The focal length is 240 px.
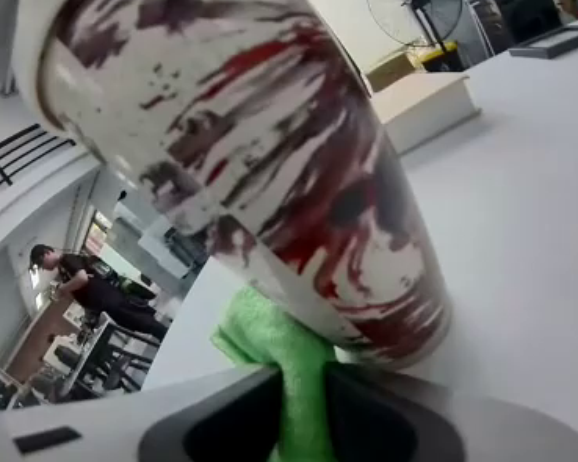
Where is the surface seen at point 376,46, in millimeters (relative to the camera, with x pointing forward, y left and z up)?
(2251, -983, 2176)

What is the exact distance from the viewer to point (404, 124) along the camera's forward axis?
0.777 feet

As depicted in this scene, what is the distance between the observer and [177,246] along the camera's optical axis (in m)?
3.692

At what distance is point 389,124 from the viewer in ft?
0.775

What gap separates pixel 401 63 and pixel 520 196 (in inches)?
103.74

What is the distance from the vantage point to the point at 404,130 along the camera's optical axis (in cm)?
24.0

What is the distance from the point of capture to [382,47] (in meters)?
2.246

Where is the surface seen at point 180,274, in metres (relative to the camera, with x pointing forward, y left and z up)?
(4.108, 2.007, -0.793)

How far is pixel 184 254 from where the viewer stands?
3.759 metres

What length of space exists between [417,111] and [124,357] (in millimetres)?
2220

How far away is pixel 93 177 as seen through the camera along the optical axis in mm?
3667

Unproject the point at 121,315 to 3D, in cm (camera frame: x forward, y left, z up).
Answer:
(181.5, 153.1, -74.3)

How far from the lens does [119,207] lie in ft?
11.811

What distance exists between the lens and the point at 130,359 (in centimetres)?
151.5
